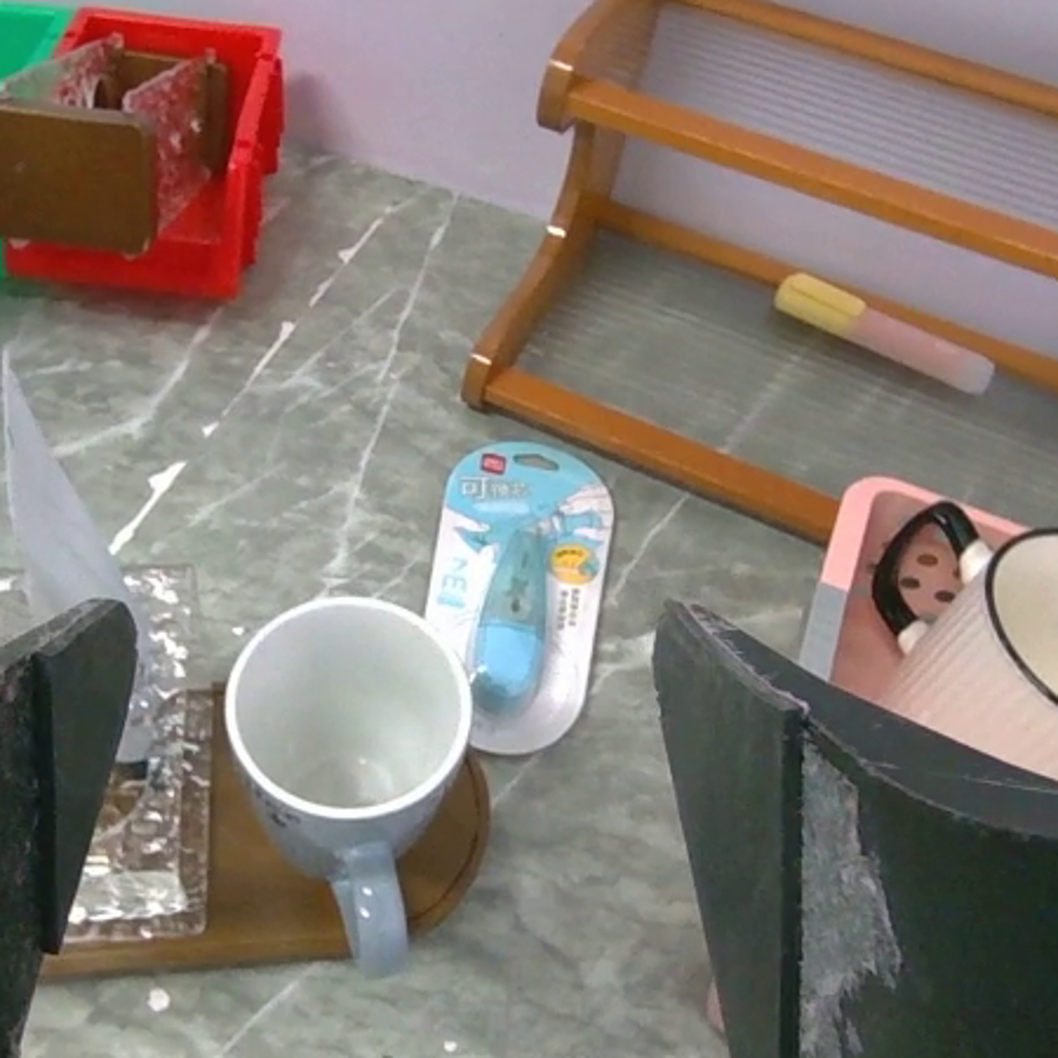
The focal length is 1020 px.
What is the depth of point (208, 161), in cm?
59.9
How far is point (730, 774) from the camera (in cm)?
11.2
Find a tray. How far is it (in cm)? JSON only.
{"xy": [269, 908], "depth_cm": 33.2}
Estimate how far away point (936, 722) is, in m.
0.37
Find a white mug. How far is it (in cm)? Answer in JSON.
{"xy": [346, 692], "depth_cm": 32.5}
